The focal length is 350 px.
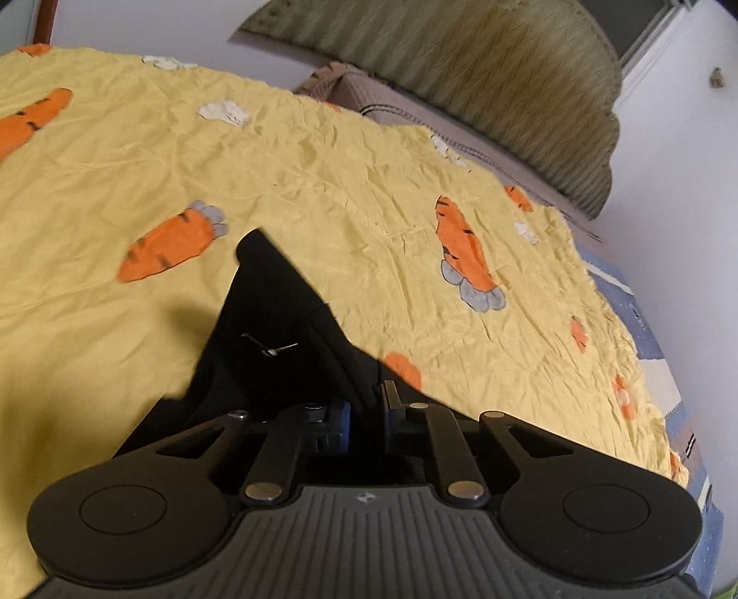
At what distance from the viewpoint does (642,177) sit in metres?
1.55

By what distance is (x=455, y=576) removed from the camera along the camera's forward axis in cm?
3.9

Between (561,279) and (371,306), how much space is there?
47.4 centimetres

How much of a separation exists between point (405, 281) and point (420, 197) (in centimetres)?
18.6

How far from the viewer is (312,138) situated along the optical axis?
1.334 feet

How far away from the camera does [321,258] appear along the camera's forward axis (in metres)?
0.29

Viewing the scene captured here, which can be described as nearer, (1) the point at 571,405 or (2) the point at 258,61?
(1) the point at 571,405

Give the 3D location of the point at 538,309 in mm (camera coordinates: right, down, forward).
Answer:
(250, 4, 460)

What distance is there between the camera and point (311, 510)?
2.20 inches

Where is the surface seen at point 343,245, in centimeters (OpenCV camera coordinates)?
(-2.2, -5.7, 31.8)

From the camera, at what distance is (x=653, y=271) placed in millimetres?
1493

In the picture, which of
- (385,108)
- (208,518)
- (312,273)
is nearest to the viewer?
(208,518)

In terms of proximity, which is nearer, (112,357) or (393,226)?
(112,357)

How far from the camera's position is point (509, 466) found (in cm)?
6.8

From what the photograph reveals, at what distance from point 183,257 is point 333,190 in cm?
18.8

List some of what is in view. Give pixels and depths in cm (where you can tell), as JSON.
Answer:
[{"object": "yellow carrot-print bedsheet", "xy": [323, 184], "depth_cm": 35.5}, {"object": "black pants", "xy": [272, 322]}, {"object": "small silver logo", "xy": [273, 352]}, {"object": "green padded headboard", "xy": [461, 73], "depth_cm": 100.7}, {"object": "brown pillow", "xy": [383, 106], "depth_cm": 77.8}]

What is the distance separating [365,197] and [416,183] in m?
0.14

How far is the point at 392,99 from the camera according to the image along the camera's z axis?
845mm
